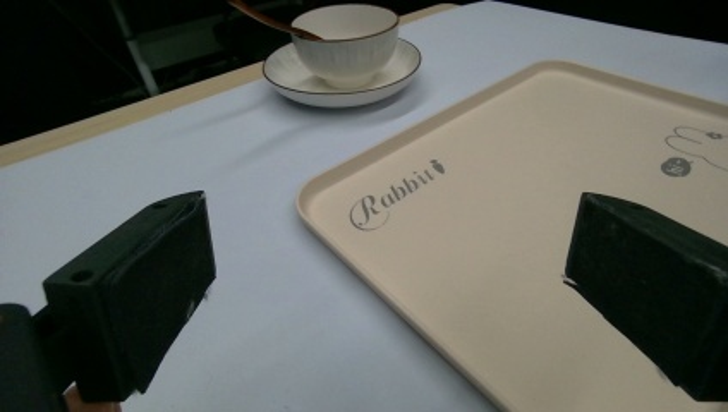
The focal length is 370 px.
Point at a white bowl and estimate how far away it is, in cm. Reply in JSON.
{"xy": [337, 21], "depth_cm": 43.3}
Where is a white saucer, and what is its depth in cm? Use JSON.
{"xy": [289, 76], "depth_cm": 43.9}
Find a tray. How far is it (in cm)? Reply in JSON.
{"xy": [443, 212], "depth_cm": 27.6}
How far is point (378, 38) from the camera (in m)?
0.36
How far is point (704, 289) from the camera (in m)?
0.06
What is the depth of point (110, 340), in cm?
6.0
